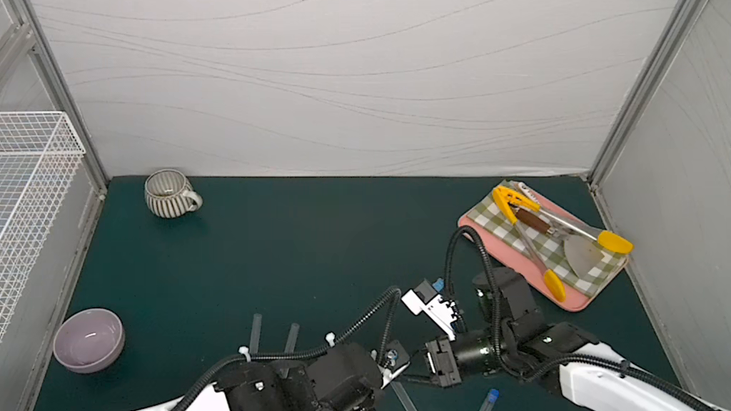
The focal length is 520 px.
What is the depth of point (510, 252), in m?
1.103
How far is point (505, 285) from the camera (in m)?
0.655
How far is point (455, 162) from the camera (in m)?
1.247
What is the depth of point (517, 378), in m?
0.625
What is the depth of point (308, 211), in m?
1.157
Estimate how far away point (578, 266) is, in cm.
107.4
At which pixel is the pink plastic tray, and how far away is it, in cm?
(560, 207), 117.2 cm
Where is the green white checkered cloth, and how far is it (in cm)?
(570, 253), 107.6 cm
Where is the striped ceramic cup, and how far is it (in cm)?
(168, 190), 119.6 cm
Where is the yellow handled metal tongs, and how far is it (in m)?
(512, 202), 1.164 m
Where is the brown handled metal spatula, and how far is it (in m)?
(583, 255), 1.089 m
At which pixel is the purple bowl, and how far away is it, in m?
(91, 340), 0.938 m
